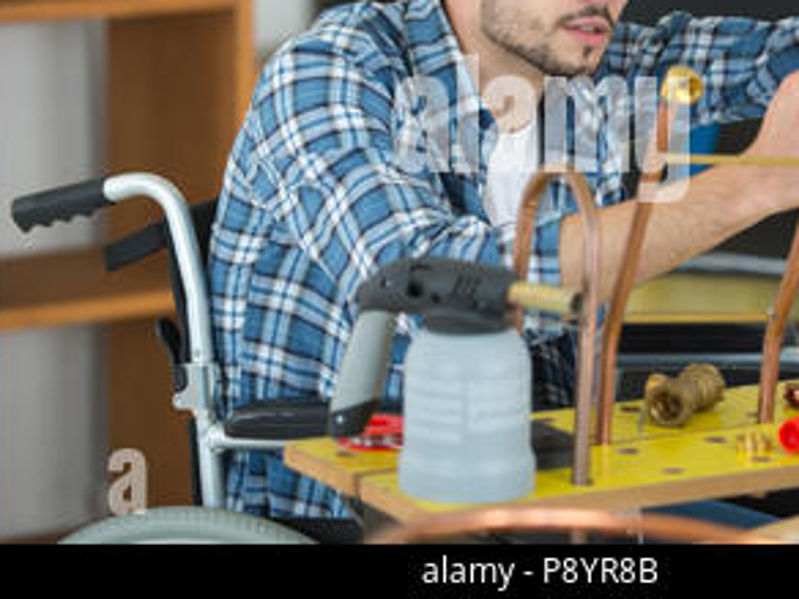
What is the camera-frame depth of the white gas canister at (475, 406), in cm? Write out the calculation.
Edge pixels: (467, 334), (467, 505)
Real size across the view ≈ 12.5 cm
Size in pixels = 505 - 334 = 171 px
Focal length ≈ 3190 px
Depth = focal length × real size / size in pixels = 3190 × 12.5 / 171 = 233.2 cm
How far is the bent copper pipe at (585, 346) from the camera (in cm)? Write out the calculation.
Edge pixels: (572, 169), (572, 482)
Real size across the view ≈ 23.5 cm
Size in pixels = 482 - 169 = 313 px
Depth = focal length × real size / size in pixels = 3190 × 23.5 / 313 = 239.5 cm
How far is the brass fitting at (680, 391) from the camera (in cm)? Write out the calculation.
Edge pixels: (644, 393), (724, 393)
Real size across the view ≈ 6.4 cm
Size in pixels = 724 - 644 = 80 px
Depth = focal length × real size / size in pixels = 3190 × 6.4 / 80 = 255.2 cm
